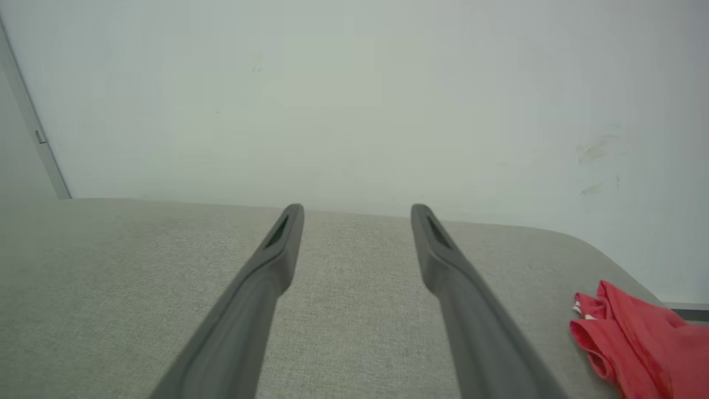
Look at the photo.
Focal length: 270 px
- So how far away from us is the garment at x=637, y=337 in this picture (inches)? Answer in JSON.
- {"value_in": 8.8}
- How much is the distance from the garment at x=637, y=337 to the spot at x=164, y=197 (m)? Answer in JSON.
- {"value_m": 0.940}
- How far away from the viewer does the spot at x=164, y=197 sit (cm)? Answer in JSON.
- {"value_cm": 74.4}
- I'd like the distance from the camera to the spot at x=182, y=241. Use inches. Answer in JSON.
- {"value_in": 15.4}
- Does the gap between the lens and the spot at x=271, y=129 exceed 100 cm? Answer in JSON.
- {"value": false}
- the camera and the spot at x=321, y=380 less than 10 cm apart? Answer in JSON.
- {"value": false}
